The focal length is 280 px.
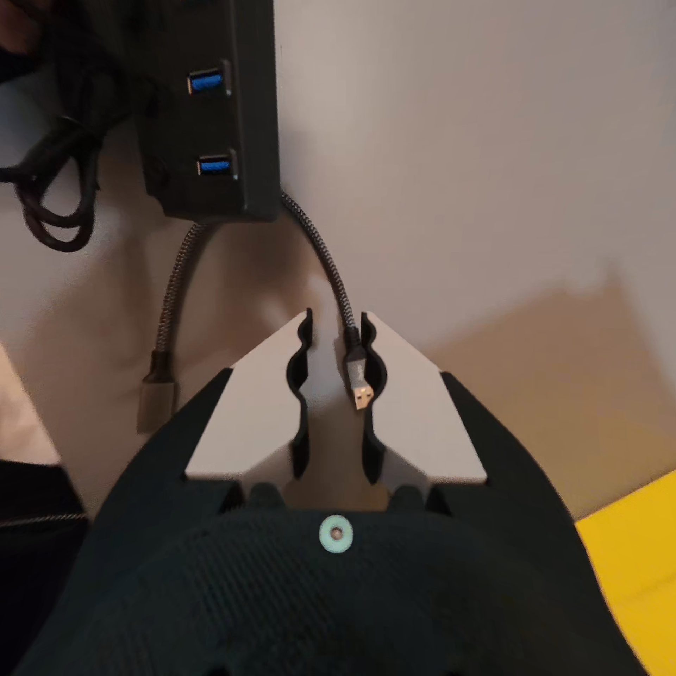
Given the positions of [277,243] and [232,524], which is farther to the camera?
[277,243]

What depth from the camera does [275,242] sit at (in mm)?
172

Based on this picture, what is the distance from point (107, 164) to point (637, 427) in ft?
1.210

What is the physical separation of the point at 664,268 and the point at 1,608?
0.441 meters

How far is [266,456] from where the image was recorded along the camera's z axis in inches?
2.62

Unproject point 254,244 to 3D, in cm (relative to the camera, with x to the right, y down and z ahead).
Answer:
(-5.1, -5.6, 17.2)

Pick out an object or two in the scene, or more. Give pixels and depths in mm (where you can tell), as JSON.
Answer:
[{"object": "white table", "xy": [475, 183], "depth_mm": 176}, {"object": "grey USB plug", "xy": [360, 384]}, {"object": "loose grey plug", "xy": [157, 398], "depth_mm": 163}, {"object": "braided cable", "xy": [329, 263]}]

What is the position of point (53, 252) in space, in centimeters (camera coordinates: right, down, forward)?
(-16.7, -5.0, 16.6)

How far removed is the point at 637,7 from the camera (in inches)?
6.90

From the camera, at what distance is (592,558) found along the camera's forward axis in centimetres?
16.0

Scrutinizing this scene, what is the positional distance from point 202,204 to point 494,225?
167mm

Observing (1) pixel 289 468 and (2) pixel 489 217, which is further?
(2) pixel 489 217

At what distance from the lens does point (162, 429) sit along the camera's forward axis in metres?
0.073

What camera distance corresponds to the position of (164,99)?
0.296 ft

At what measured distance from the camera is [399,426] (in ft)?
0.244

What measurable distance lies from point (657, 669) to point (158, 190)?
0.888ft

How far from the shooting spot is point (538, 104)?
17.6cm

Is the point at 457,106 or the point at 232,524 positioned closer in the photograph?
the point at 232,524
